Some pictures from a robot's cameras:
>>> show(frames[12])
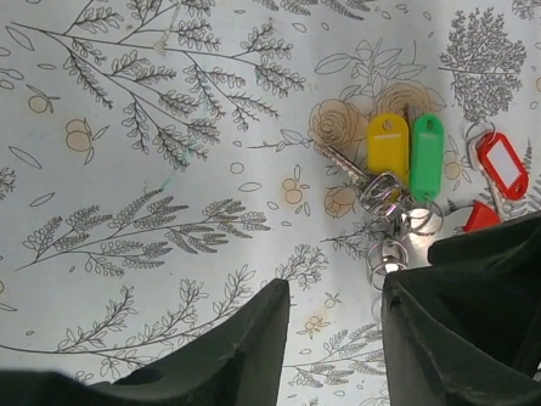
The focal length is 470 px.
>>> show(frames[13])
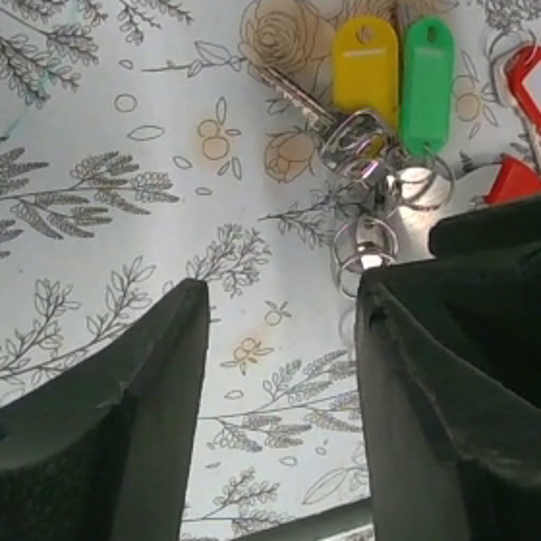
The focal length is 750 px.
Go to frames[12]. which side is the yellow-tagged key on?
right
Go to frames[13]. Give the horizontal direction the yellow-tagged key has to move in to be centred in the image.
left
